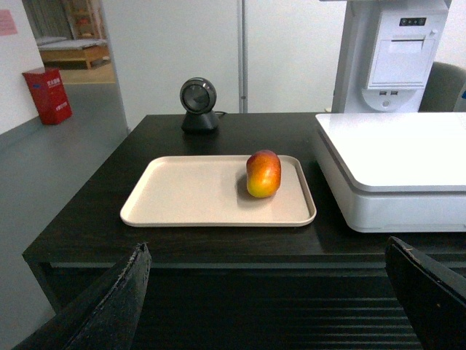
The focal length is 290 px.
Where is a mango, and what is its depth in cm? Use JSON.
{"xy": [263, 173], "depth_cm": 47.2}
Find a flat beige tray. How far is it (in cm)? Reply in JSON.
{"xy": [189, 193], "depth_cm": 51.1}
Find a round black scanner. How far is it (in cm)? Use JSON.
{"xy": [199, 104], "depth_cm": 73.9}
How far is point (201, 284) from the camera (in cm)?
40.2
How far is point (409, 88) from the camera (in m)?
0.613
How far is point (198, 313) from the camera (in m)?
0.428
